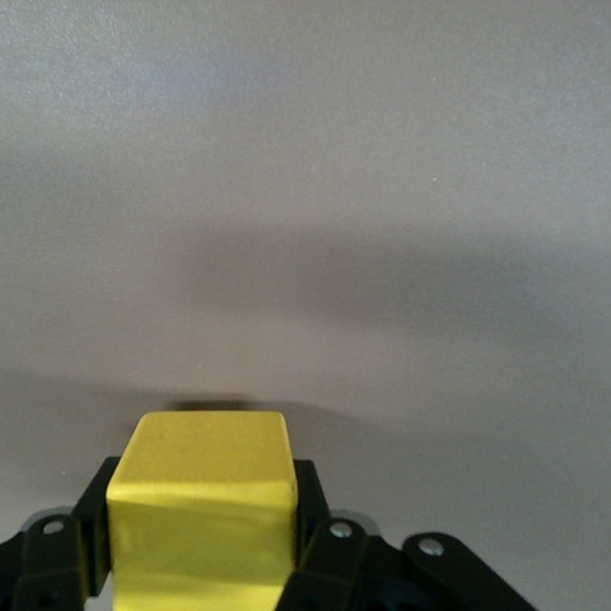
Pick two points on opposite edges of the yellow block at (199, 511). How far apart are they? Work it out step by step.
Physical size ≈ 4.8 cm
Endpoints: (108, 511), (294, 511)
Apparent size = 294 − 108 = 186 px
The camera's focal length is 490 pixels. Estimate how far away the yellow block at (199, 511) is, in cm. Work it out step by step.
Depth = focal length × physical size ÷ apparent size = 490 × 4.8 ÷ 186 = 12.6 cm
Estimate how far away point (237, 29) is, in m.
0.146
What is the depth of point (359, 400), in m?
0.181
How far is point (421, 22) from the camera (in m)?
0.144
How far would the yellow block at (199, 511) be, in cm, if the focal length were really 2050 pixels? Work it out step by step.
Depth = focal length × physical size ÷ apparent size = 2050 × 4.8 ÷ 186 = 52.9 cm
